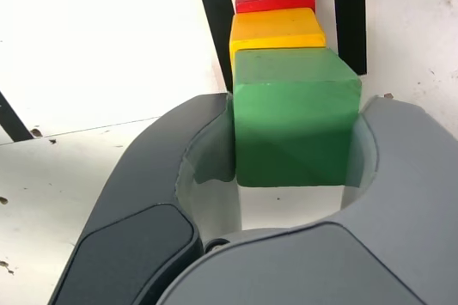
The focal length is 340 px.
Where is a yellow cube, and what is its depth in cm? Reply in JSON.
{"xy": [277, 28], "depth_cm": 14.6}
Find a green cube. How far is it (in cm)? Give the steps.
Pixel: (296, 96)
Edge pixels: (235, 118), (357, 115)
Span in the image = √((357 − 235)² + (118 − 115)²) = 122 px
True span ≈ 3.6 cm
Depth = focal length × true span ÷ span in the image = 340 × 3.6 ÷ 122 = 10.0 cm
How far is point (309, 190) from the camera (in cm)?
29.4
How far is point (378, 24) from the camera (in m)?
0.210
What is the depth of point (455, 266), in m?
0.054
